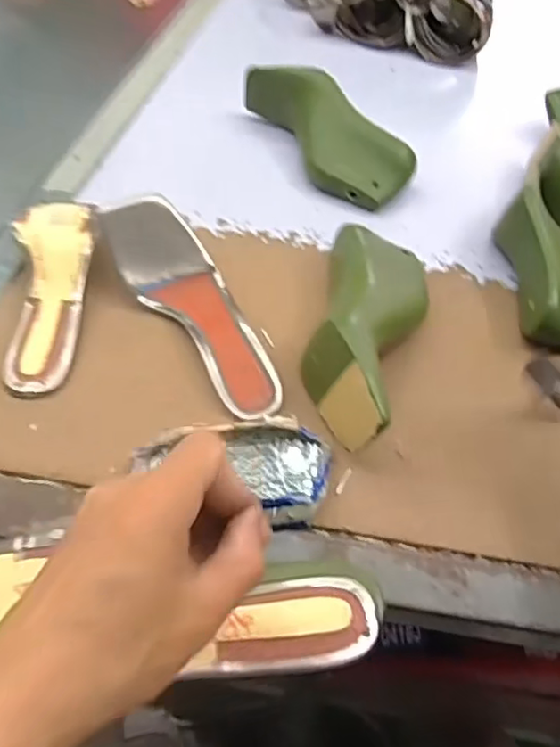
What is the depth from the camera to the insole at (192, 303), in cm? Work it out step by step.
Opposite edges: (126, 204), (260, 418)
Physical size parallel to the image plane ≈ 21.3 cm
Apparent size = sqrt((260 - 126)^2 + (418 - 204)^2) = 252 px
Focal length ≈ 590 px
Depth = focal length * physical size / apparent size = 590 * 21.3 / 252 = 49.9 cm
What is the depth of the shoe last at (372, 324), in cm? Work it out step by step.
Opposite edges: (397, 245), (333, 437)
Physical size parallel to the image plane ≈ 17.0 cm
Apparent size = sqrt((397 - 333)^2 + (437 - 245)^2) = 202 px
Depth = focal length * physical size / apparent size = 590 * 17.0 / 202 = 49.7 cm
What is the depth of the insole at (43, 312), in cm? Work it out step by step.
Opposite edges: (55, 202), (41, 397)
Physical size parallel to the image plane ≈ 16.7 cm
Apparent size = sqrt((55 - 41)^2 + (397 - 202)^2) = 196 px
Depth = focal length * physical size / apparent size = 590 * 16.7 / 196 = 50.3 cm
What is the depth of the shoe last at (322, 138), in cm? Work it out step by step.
Opposite edges: (251, 67), (396, 196)
Physical size parallel to the image plane ≈ 22.1 cm
Apparent size = sqrt((396 - 251)^2 + (196 - 67)^2) = 194 px
Depth = focal length * physical size / apparent size = 590 * 22.1 / 194 = 67.2 cm
